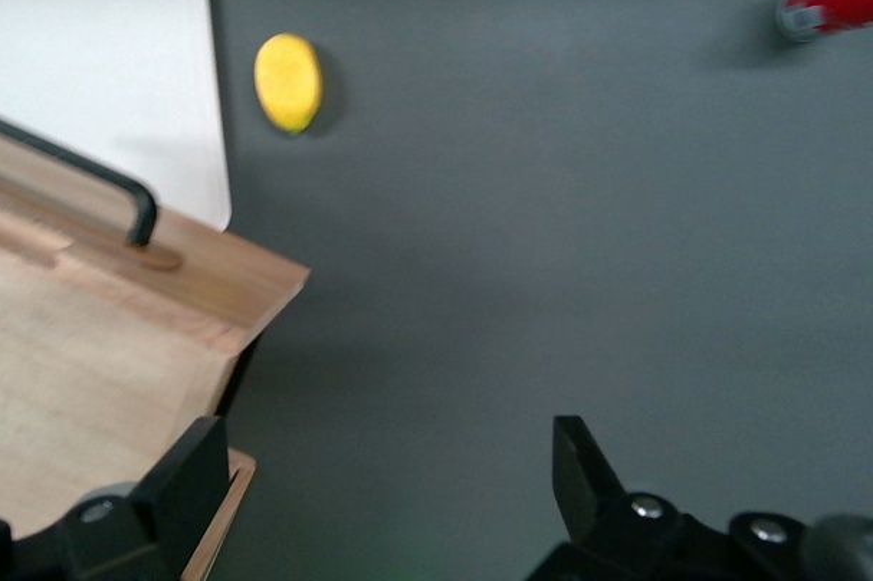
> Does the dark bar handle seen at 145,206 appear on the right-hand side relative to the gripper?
no
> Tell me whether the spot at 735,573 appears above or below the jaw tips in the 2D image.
below
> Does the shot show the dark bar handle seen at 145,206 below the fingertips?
no
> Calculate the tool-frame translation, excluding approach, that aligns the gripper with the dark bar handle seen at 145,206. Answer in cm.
left: 13.0; up: 5.2
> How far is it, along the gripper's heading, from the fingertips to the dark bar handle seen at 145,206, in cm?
13.2
